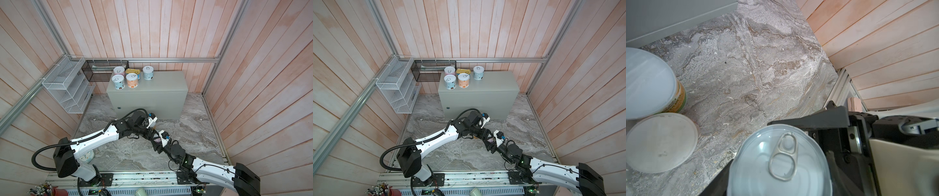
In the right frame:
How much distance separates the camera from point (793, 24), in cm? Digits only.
40.3
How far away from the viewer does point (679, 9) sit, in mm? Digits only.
187
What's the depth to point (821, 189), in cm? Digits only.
7.4
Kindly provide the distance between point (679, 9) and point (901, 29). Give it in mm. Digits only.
627
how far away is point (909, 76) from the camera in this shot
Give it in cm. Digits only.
43.9
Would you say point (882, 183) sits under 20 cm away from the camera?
yes
